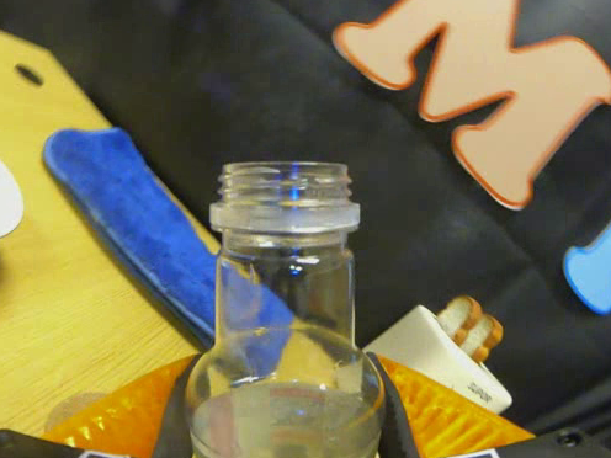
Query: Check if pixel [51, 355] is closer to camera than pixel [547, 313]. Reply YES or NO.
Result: YES.
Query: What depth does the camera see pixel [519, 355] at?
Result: Looks like 58.3 centimeters.
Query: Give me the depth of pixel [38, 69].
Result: About 57.5 centimeters.
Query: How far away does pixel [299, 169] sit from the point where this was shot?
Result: I'd say 10.4 centimeters.
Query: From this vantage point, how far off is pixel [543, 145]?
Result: Estimated at 51.1 centimeters.
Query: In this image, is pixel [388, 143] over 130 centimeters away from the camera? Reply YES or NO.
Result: NO.
